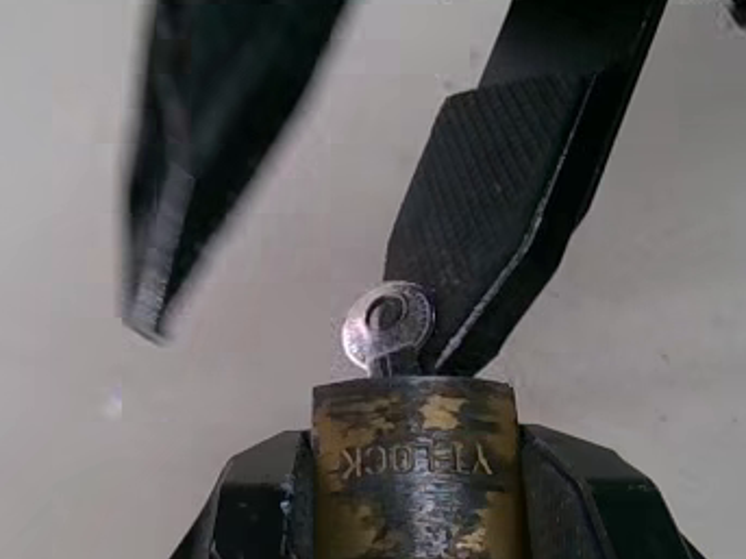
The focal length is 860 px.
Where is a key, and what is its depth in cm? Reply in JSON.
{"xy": [386, 331], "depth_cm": 10.8}
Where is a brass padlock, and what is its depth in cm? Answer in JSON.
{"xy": [418, 473], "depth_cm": 9.2}
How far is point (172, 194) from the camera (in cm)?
8.2
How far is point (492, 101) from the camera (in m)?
0.11
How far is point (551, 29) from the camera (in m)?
0.12
